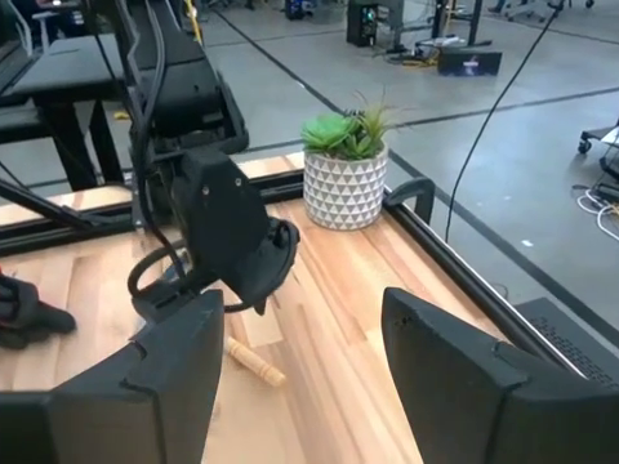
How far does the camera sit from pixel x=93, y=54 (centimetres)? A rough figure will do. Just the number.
116
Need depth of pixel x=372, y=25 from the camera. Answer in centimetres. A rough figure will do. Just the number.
528
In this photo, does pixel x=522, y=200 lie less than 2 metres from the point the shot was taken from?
no
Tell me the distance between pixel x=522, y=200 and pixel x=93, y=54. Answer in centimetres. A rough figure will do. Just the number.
219
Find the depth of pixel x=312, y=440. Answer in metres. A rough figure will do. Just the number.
0.41
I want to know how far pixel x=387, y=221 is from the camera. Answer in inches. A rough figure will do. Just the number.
28
